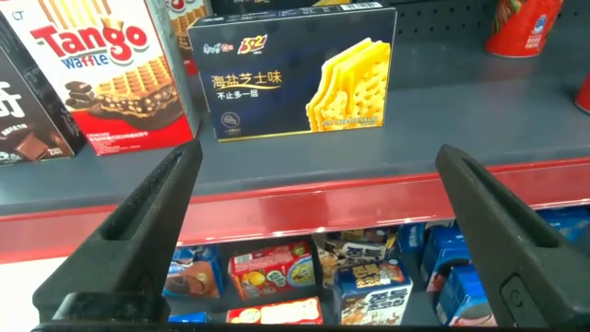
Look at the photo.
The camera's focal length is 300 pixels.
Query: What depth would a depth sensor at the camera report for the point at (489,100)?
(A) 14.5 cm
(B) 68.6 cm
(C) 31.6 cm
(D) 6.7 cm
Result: C
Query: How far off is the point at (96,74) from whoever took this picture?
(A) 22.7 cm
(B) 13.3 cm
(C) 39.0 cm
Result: A
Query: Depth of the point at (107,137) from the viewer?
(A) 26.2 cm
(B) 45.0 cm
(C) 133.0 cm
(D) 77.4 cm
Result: A
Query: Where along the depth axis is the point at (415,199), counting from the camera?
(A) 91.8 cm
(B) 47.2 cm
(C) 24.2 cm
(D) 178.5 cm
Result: C
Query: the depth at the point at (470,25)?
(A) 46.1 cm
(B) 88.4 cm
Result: A
